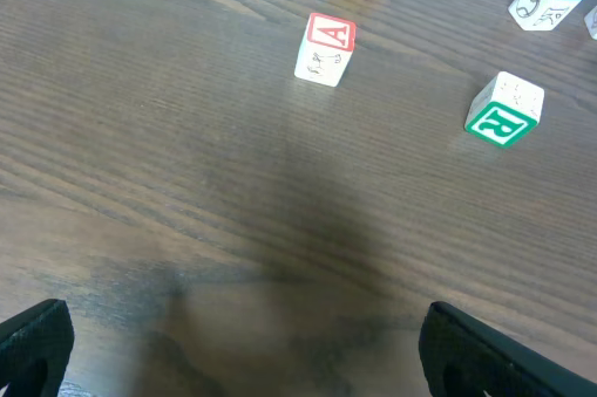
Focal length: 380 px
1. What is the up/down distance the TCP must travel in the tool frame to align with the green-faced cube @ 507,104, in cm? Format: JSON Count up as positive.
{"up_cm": 1.7}
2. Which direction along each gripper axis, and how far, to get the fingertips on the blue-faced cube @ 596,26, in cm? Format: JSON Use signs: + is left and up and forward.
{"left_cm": -30.2, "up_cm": 5.4, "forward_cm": 28.2}
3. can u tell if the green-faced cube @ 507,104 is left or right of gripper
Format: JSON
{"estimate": "right"}
